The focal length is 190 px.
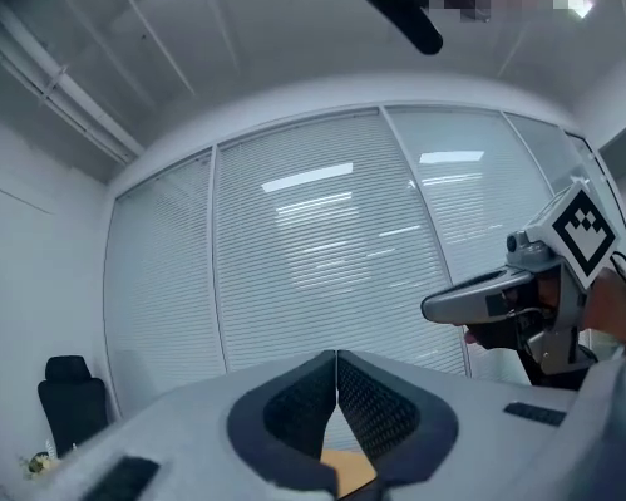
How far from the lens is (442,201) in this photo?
0.81m

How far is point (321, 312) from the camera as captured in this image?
77.9cm

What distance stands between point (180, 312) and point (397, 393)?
114.1 centimetres

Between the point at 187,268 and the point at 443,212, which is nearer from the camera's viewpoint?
the point at 443,212

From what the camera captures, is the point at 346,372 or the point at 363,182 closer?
the point at 346,372

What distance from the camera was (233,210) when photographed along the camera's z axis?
98.1cm

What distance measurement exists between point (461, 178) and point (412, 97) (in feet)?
2.36

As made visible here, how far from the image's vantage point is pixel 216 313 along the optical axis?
0.84 meters

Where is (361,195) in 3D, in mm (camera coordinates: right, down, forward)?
(235, -272, 886)

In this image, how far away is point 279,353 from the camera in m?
0.76

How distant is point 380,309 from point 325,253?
344 mm

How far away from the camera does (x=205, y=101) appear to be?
1.32 metres

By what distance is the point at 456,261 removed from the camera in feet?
2.39

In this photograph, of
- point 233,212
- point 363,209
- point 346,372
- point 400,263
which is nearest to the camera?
point 346,372

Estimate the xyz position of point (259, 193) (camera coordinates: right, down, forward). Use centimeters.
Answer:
(-28.8, -29.9, 98.2)

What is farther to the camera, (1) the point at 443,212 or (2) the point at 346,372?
(1) the point at 443,212

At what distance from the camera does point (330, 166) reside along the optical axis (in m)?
0.96

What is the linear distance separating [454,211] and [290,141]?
0.99m

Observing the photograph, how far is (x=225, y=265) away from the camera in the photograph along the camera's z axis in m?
0.91

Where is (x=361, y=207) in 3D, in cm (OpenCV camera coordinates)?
(23.0, -20.5, 86.9)

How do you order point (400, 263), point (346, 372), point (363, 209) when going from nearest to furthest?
point (346, 372)
point (400, 263)
point (363, 209)

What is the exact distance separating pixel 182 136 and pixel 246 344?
5.108 feet

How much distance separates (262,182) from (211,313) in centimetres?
71.7
